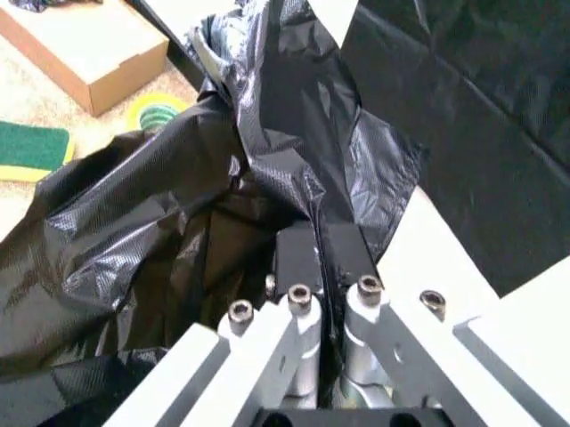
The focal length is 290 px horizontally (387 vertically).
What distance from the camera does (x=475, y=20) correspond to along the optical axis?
0.924 feet

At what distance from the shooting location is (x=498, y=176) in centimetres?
31.4

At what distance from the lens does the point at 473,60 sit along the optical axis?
29.4 centimetres

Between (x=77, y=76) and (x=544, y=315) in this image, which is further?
(x=77, y=76)

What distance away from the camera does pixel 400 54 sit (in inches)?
13.07

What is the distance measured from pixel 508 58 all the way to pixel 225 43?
288 millimetres

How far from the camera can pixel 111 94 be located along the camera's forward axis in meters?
0.543

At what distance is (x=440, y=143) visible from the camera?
0.345 meters

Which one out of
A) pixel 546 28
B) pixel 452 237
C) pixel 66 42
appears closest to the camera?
pixel 546 28

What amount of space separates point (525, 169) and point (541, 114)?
4.3 cm

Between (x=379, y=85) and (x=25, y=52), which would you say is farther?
(x=25, y=52)

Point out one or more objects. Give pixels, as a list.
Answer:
- garbage bag [169,232]

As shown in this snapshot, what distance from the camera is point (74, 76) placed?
0.498 m

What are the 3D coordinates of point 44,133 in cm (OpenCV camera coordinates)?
(-37.5, -9.6, 45.5)

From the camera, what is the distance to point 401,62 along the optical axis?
33.5 centimetres

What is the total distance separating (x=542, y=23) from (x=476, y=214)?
0.509 ft

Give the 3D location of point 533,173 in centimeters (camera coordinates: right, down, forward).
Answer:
(25.6, -3.1, 29.1)

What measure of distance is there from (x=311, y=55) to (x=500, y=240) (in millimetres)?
310
